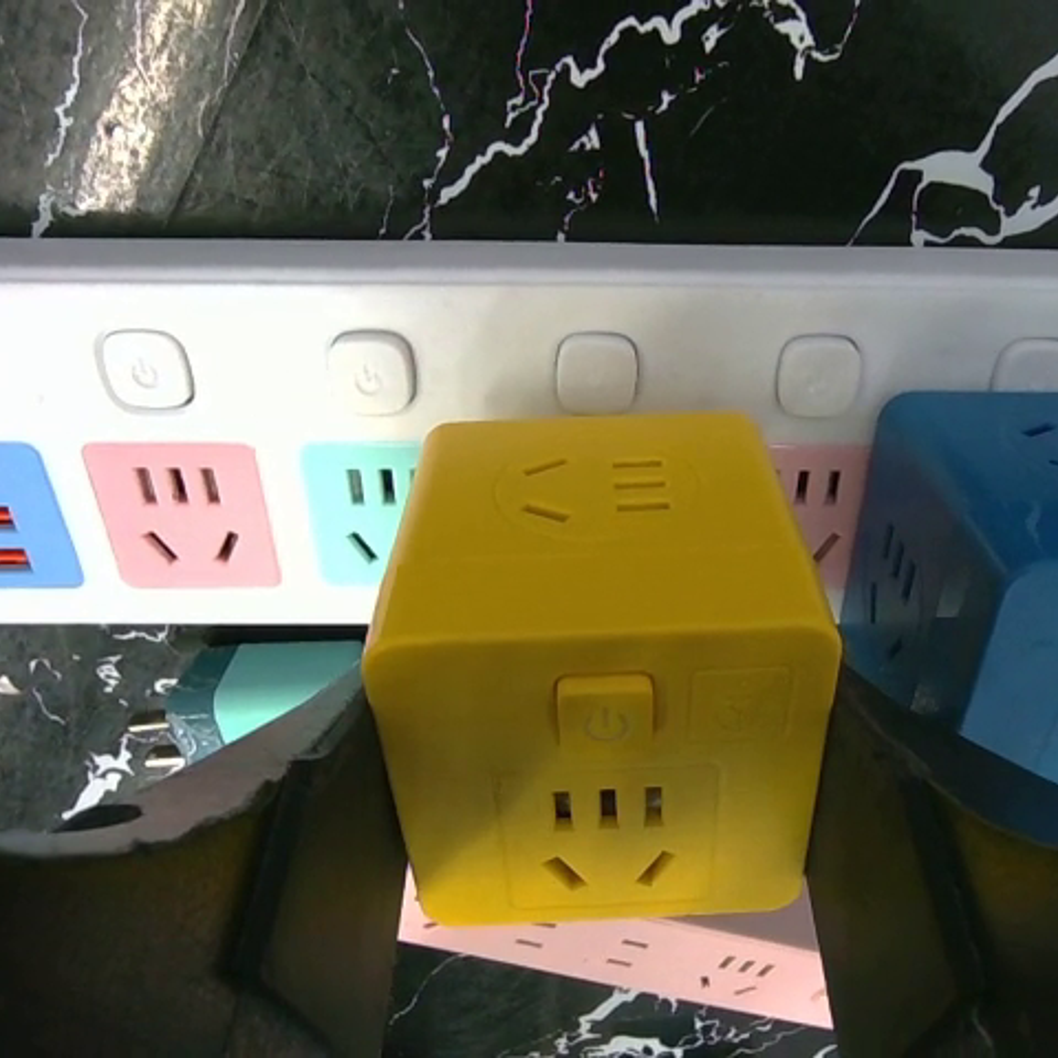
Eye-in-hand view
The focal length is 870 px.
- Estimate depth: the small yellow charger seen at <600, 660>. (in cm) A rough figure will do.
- 11 centimetres
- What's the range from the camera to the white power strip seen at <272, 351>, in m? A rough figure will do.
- 0.16 metres
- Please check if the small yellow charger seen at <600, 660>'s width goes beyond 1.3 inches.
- Yep
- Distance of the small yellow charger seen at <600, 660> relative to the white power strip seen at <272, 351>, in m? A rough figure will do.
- 0.09 metres
